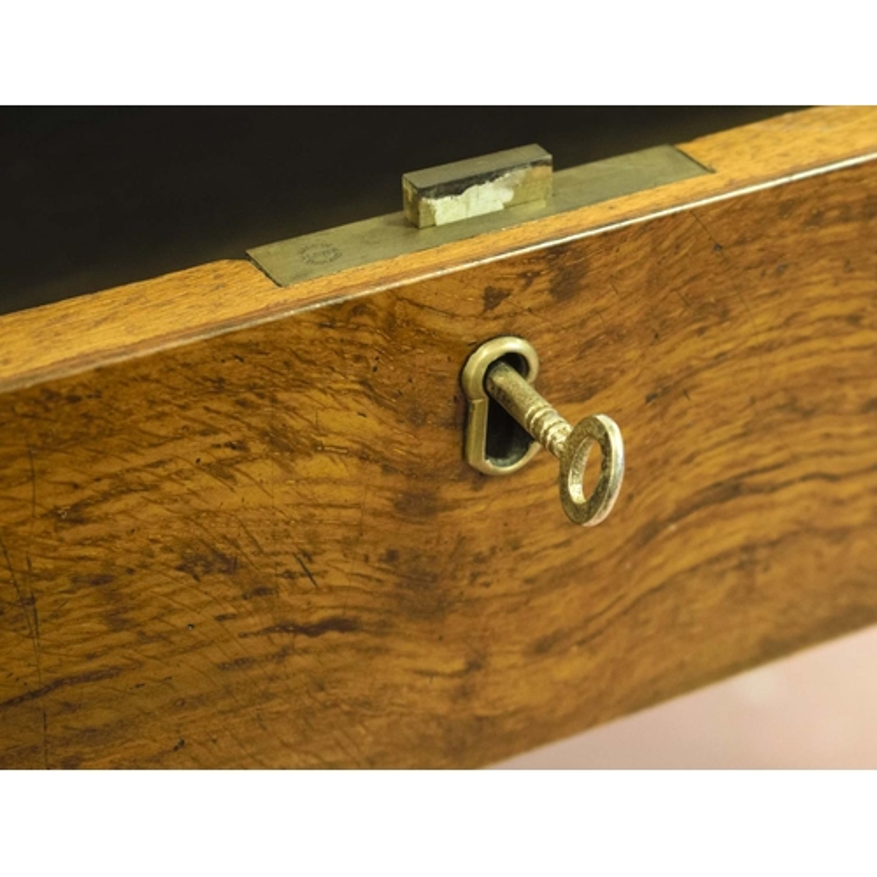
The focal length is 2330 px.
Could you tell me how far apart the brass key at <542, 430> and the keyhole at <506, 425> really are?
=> 3.0 centimeters.
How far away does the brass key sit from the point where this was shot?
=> 39.5 centimeters.
